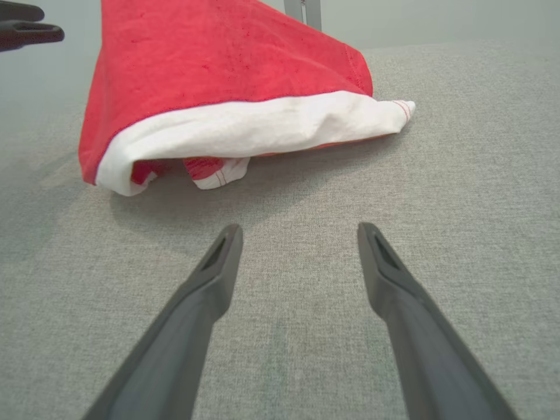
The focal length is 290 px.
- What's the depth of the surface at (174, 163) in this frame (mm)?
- 246mm
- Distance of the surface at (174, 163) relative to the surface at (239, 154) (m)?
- 0.105m
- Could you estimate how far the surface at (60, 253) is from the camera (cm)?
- 20.4cm
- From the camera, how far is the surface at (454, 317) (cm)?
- 13.8cm
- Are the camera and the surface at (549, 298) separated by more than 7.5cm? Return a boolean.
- true
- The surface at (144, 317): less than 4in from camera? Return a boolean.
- false
